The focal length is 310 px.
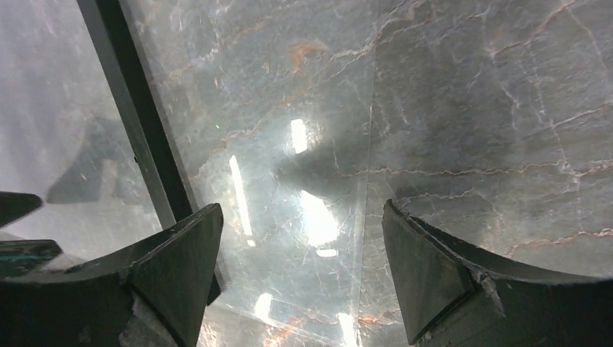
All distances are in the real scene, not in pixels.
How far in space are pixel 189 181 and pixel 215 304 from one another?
0.095 meters

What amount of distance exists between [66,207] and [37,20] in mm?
150

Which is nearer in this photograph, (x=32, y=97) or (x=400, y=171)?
(x=400, y=171)

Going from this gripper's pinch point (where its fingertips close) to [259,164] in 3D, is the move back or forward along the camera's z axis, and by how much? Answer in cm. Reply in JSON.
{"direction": "forward", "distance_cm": 2.9}

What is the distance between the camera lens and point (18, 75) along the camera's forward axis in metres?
0.247

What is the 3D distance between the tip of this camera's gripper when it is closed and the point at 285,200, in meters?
0.030

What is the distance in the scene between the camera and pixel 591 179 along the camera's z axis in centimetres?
11.9

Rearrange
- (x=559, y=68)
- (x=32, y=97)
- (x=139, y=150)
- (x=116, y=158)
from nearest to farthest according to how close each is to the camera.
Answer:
(x=559, y=68) < (x=139, y=150) < (x=116, y=158) < (x=32, y=97)

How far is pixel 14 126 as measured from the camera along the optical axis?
270 mm

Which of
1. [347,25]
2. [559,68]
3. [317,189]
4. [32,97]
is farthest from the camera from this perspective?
[32,97]

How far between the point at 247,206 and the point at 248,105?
6.0 centimetres

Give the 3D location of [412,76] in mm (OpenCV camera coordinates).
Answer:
(46, -42, 134)

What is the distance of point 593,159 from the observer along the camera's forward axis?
0.384 ft

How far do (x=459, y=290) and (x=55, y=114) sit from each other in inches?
11.65

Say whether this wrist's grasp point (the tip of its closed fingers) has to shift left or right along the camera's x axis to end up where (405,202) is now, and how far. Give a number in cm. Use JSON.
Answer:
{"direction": "right", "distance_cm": 5.0}

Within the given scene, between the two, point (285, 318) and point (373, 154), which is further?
point (285, 318)

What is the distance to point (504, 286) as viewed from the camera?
58mm

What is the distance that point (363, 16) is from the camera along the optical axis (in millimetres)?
135

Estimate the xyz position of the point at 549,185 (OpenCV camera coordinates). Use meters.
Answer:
(0.099, 0.004, 0.125)

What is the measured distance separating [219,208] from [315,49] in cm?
8.7

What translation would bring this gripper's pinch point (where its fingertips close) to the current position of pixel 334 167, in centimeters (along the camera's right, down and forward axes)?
(1.7, -2.0, 1.1)

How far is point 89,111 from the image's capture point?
225mm

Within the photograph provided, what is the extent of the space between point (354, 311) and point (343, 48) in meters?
0.142

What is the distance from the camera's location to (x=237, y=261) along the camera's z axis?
0.678 ft

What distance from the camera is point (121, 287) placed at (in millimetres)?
67

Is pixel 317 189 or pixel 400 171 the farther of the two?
pixel 317 189

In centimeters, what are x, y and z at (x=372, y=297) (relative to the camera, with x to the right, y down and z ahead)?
(3.8, 6.8, 17.3)
